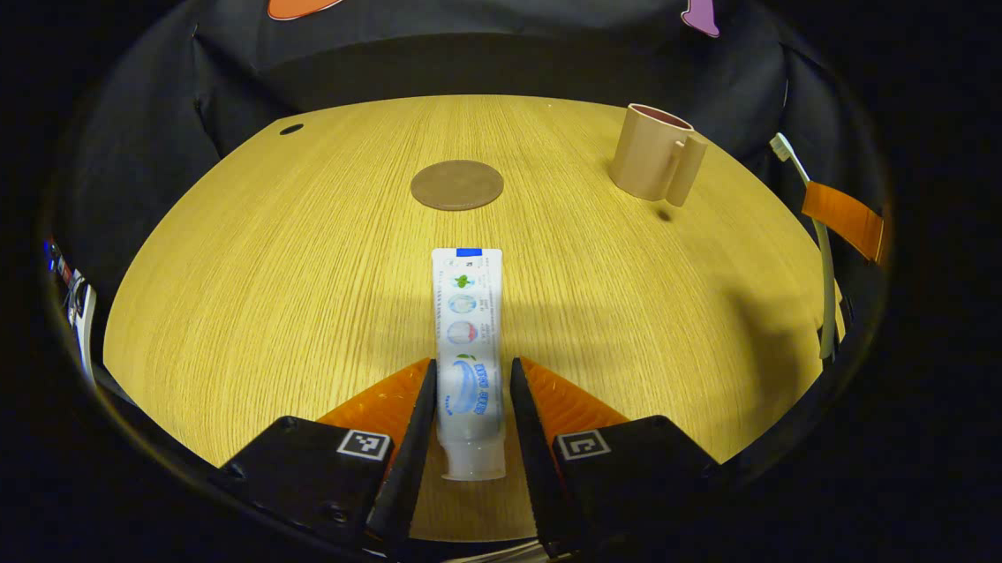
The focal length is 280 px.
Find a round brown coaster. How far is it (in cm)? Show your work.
Position in the image: (456, 184)
Edges: (410, 185), (503, 185)
Size in the image = 503 - 410 = 93 px
Real size: about 9.0 cm
Depth = focal length * real size / size in the image = 280 * 9.0 / 93 = 27.1 cm
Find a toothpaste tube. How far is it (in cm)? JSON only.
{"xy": [466, 342], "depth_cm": 13.1}
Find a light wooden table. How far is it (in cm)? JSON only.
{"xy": [288, 281], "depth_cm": 18.2}
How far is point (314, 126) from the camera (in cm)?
41.5
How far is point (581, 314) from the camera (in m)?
0.17
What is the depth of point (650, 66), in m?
0.42
